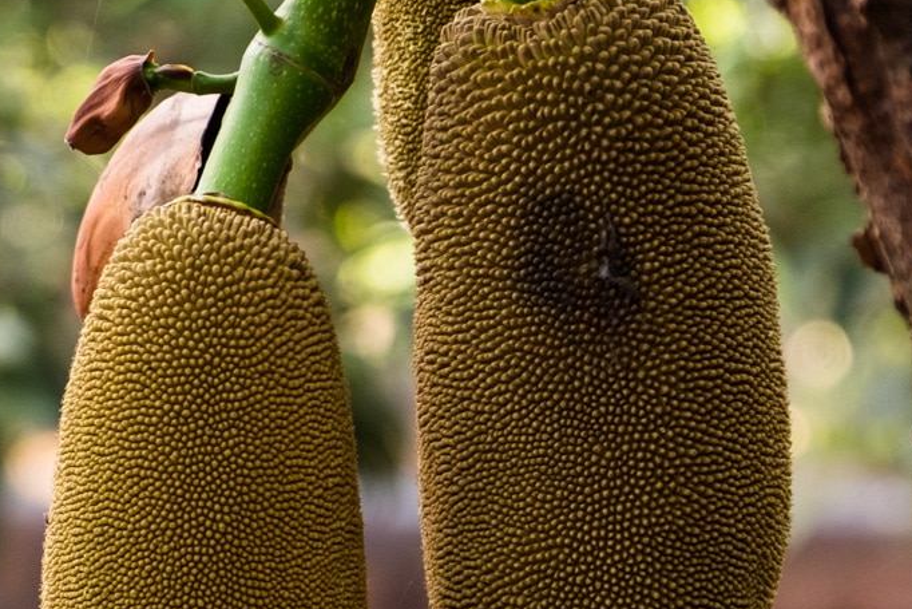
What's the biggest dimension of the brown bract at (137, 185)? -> around 68 millimeters
